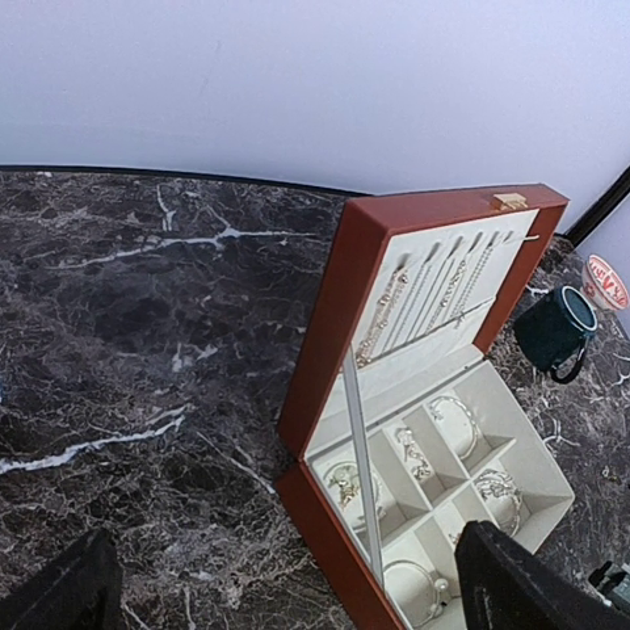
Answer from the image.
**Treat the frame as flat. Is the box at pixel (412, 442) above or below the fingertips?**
The box at pixel (412, 442) appears above the fingertips in the frame.

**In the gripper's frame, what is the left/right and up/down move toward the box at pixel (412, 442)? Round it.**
It's 12 centimeters to the right and 17 centimeters down.

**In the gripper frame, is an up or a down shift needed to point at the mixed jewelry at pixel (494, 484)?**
Move down.

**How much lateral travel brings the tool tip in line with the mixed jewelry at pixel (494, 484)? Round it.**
It's 20 centimeters to the right.

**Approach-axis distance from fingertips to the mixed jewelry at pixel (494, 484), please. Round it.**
Roughly 22 centimeters.

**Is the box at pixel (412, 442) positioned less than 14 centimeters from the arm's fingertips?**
No

